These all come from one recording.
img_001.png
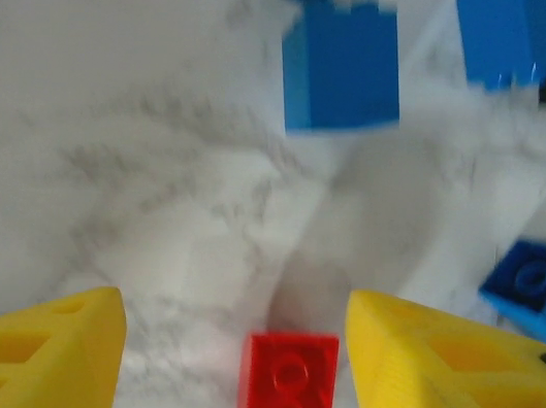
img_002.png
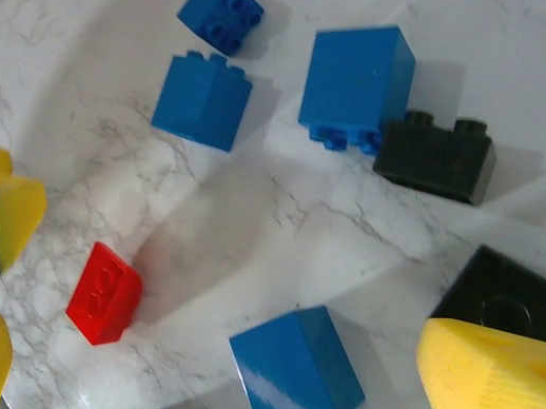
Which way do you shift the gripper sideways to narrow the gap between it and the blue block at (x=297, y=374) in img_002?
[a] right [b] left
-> [a]
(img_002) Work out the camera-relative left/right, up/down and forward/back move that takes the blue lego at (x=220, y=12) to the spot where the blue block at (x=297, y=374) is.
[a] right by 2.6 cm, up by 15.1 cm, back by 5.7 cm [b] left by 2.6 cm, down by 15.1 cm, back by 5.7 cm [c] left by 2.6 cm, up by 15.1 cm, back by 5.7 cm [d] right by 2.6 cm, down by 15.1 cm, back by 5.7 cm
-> [d]
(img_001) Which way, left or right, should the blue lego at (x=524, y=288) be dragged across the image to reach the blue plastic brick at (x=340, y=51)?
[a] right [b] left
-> [b]
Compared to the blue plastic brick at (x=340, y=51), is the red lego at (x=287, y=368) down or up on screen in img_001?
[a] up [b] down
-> [b]
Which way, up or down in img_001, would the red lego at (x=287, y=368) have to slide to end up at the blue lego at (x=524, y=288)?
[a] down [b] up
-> [b]
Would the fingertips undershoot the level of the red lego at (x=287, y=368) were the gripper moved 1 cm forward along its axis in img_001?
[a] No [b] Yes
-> [b]
